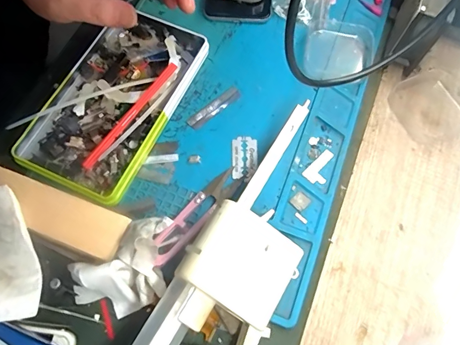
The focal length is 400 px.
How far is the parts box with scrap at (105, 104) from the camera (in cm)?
35.9
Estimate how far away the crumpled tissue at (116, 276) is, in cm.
28.5
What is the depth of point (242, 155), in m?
0.343
